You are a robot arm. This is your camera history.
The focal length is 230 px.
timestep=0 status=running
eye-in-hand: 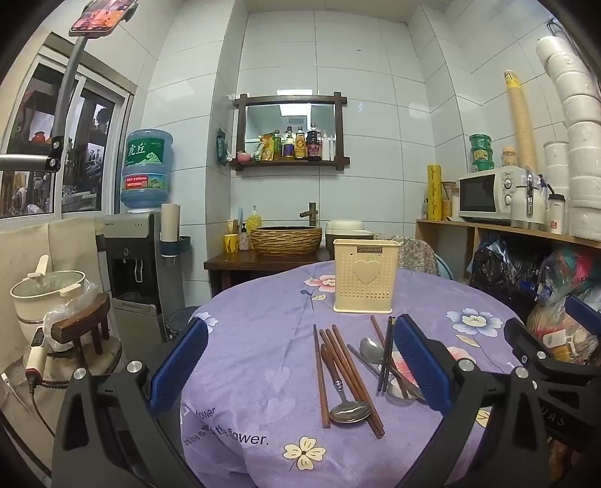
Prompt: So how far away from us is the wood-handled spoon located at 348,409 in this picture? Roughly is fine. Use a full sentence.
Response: From the viewpoint of this photo, the wood-handled spoon located at 348,409 is 8 inches away.

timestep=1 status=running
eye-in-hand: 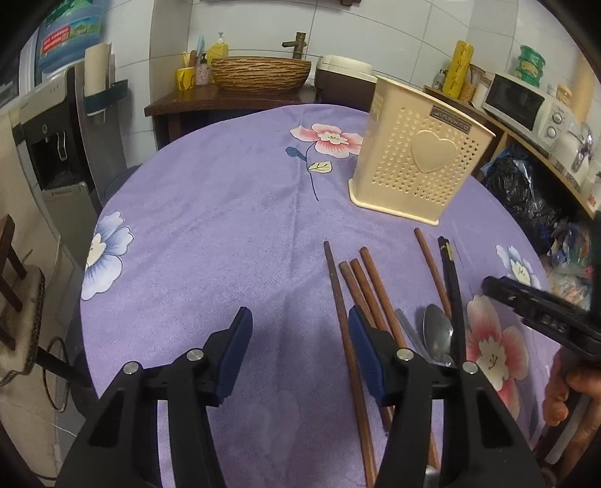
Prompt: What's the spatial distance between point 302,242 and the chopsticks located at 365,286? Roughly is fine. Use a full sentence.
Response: The real-world distance between point 302,242 and the chopsticks located at 365,286 is approximately 3 inches.

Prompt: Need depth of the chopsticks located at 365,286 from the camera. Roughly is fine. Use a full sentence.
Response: Along the camera's viewing axis, the chopsticks located at 365,286 are 8 inches out.

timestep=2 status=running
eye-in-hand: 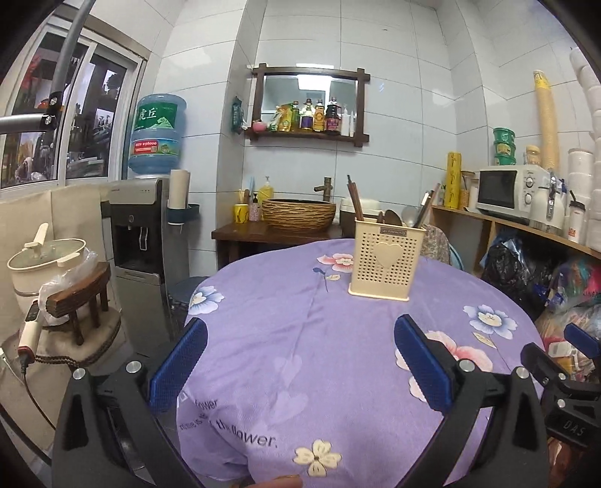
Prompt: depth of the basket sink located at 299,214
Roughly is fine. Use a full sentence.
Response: Measured from the camera, the basket sink located at 299,214 is 40 inches away.

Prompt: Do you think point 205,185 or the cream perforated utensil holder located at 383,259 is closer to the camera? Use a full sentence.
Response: For point 205,185 versus the cream perforated utensil holder located at 383,259, closer to the camera is the cream perforated utensil holder located at 383,259.

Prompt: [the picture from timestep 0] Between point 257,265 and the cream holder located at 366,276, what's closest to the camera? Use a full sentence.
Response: Measured from the camera, the closer of point 257,265 and the cream holder located at 366,276 is the cream holder located at 366,276.

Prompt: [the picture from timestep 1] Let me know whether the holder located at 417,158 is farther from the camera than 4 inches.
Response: yes

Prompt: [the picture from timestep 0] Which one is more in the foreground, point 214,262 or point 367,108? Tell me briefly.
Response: Depth-wise, of point 214,262 and point 367,108, the nearer is point 214,262.

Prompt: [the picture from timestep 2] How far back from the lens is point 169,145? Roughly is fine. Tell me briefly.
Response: The z-distance from the camera to point 169,145 is 33 inches.

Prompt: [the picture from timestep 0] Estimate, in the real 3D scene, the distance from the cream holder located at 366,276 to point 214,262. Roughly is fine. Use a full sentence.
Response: The Euclidean distance from the cream holder located at 366,276 to point 214,262 measures 32 inches.

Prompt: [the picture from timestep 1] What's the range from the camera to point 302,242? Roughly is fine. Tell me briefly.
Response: The camera sees point 302,242 at a depth of 8 inches.

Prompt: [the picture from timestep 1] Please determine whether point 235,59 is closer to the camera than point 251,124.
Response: no

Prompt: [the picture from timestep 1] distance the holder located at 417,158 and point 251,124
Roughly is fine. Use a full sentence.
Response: The distance separating the holder located at 417,158 and point 251,124 is roughly 13 inches.

